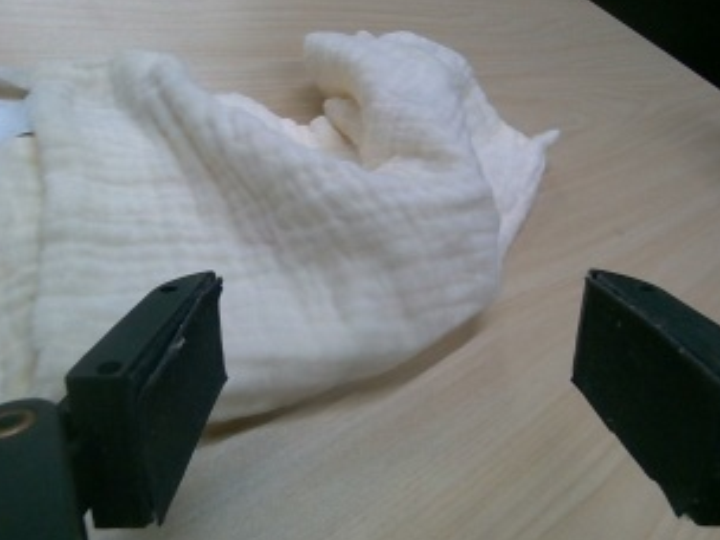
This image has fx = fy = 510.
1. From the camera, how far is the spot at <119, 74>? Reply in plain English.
The spot at <119, 74> has a depth from the camera of 19.5 centimetres.
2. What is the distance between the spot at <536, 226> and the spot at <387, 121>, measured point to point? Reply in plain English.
A straight line from the spot at <536, 226> to the spot at <387, 121> would be 9.9 centimetres long.
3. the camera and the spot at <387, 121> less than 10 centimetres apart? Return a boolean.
False
